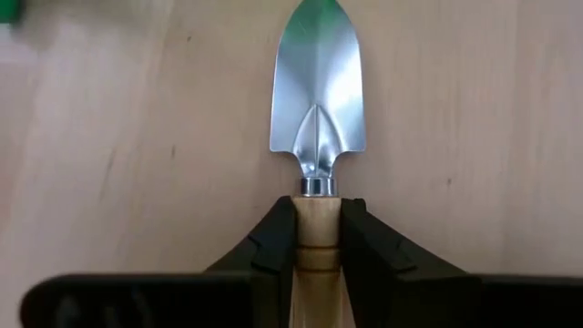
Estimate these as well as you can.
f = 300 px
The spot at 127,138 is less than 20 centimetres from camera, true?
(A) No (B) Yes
B
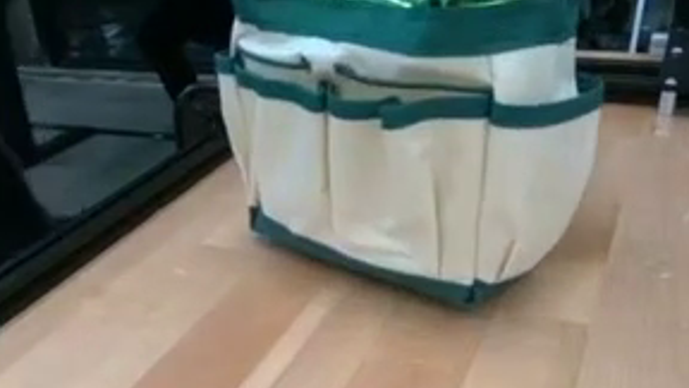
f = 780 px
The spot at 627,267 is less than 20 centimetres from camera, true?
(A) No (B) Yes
A
